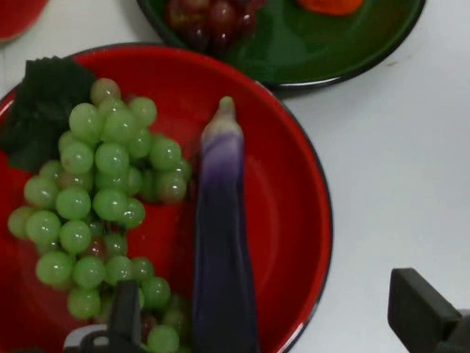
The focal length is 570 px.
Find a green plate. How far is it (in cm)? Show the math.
Pixel: (299, 49)
Edges: (234, 44), (400, 44)
Apparent size = 400 − 234 = 166 px
True size ≈ 11.5 cm
Depth = focal length × true size ÷ apparent size = 570 × 11.5 ÷ 166 = 39.5 cm
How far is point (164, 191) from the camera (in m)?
0.363
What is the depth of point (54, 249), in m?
0.327
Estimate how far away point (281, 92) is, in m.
0.418
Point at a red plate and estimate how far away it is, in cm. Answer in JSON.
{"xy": [12, 314], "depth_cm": 36.3}
